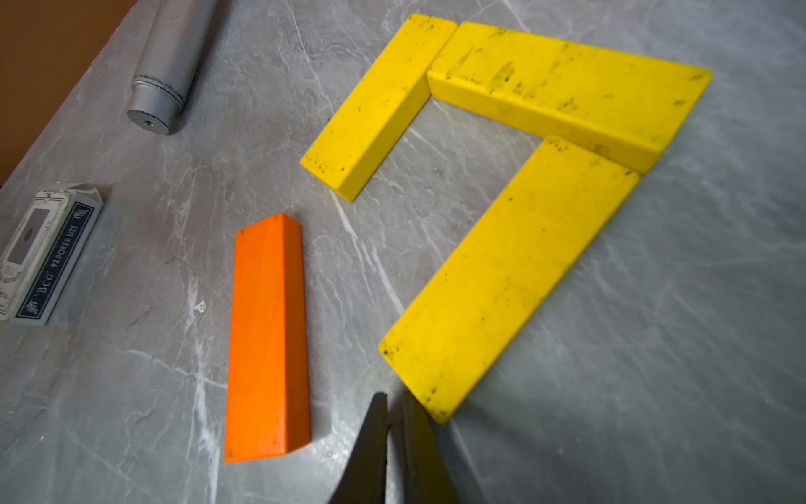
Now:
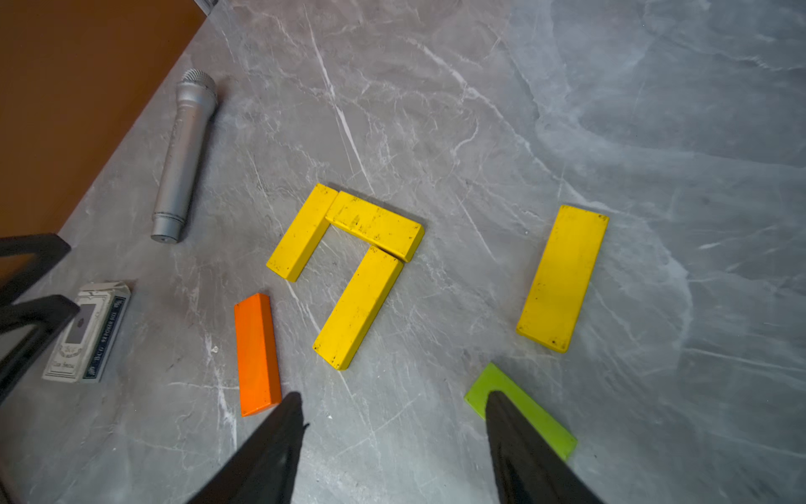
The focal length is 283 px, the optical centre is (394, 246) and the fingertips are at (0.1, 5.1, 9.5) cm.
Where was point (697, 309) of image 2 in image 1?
out of view
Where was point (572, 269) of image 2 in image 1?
out of view
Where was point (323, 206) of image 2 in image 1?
[424, 51]
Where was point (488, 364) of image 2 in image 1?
out of view
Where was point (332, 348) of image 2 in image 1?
[429, 365]
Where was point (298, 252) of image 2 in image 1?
[365, 140]
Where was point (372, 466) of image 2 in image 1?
out of view
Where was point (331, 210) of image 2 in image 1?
[443, 57]
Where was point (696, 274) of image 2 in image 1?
out of view
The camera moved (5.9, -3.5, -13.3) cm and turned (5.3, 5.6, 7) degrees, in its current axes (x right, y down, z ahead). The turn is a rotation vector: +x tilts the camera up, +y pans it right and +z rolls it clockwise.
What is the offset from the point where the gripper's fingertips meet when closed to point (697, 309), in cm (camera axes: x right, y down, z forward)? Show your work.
Same point in image 1: out of view, so can't triangulate
Depth by eye ≈ 17.0 cm
Right of the camera ≈ 18.3 cm
Down from the camera ≈ 3.5 cm
Offset = (right, down, depth) - fingertips = (18.3, 3.5, 17.0) - (0.1, 5.1, 9.5) = (18.2, -1.6, 7.5) cm
Between the fingers? no
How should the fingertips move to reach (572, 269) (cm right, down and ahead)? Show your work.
Same point in image 1: out of view, so can't triangulate
Depth by eye ≈ 18.7 cm
Right of the camera = (x - centre x) · depth / focal length = (572 - 394) · 18.7 / 283 = 11.8 cm
Down from the camera = (y - centre y) · depth / focal length = (269 - 246) · 18.7 / 283 = 1.5 cm
Offset = (right, down, depth) - fingertips = (11.8, 1.5, 18.7) - (0.1, 5.1, 9.5) = (11.7, -3.6, 9.2) cm
Between the fingers? no
